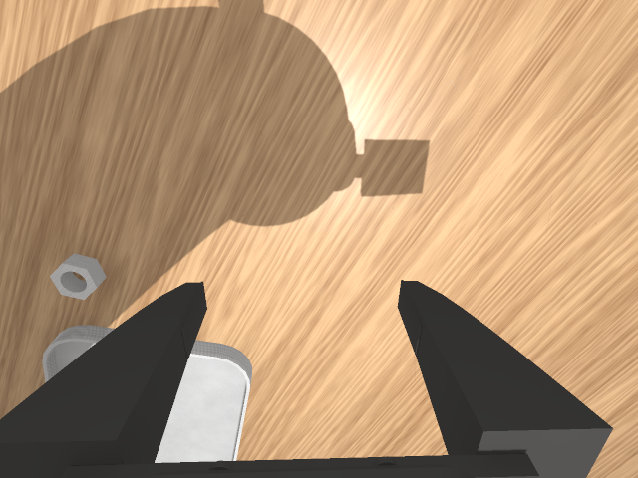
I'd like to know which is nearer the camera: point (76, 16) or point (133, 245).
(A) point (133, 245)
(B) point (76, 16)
B
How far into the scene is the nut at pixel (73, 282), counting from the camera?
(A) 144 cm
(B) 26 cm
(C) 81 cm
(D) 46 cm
B
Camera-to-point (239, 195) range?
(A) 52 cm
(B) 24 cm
B
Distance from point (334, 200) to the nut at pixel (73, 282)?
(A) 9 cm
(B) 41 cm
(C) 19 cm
C
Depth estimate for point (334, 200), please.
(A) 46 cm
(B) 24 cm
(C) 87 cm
B
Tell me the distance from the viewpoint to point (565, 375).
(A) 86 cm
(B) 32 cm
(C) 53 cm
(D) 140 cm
B
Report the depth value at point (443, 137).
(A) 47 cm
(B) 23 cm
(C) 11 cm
B
